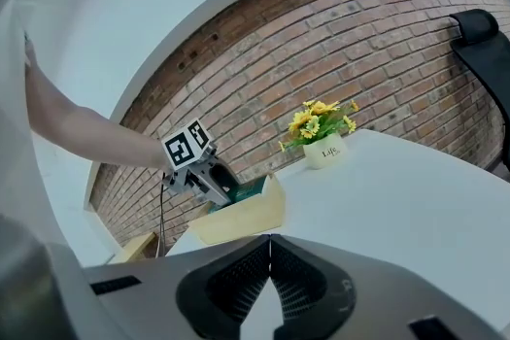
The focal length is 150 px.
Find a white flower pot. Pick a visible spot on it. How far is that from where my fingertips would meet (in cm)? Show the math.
Where the fingertips would meet: pixel (261, 237), depth ~ 10.7 cm
White flower pot: pixel (329, 150), depth ~ 38.8 cm
Forward = object depth - fingertip depth = 38.8 - 10.7 = 28.1 cm
Right of the fingertips ~ 17.0 cm
Down from the fingertips ~ -10.2 cm
Straight-line distance = sqrt(forward**2 + right**2 + down**2) = sqrt(28.1**2 + 17.0**2 + (-10.2)**2) = 34.4 cm
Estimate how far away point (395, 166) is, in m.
0.232
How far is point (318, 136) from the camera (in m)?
0.391
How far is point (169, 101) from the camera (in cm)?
58.7
